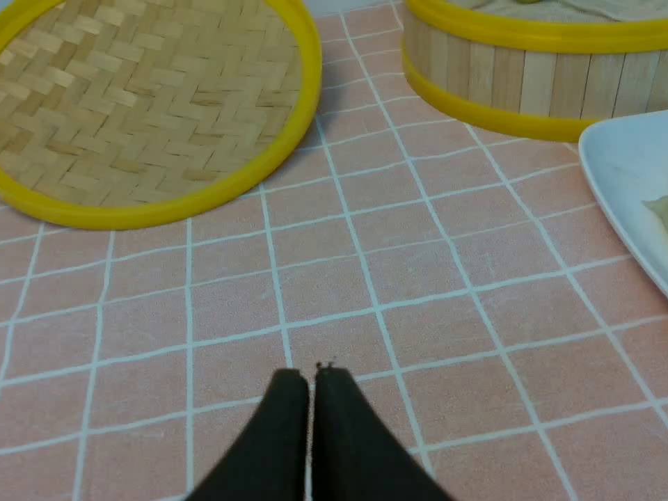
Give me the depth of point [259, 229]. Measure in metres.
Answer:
Point [259, 229] sits about 0.368 metres away.
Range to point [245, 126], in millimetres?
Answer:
Point [245, 126] sits about 428 millimetres away.
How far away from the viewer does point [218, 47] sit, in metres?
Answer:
I'd estimate 0.466 metres.
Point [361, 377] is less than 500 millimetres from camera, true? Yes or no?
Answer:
Yes
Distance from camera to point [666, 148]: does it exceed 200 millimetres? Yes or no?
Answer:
Yes
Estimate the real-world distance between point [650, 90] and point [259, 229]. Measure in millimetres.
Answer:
About 234 millimetres, straight-line.
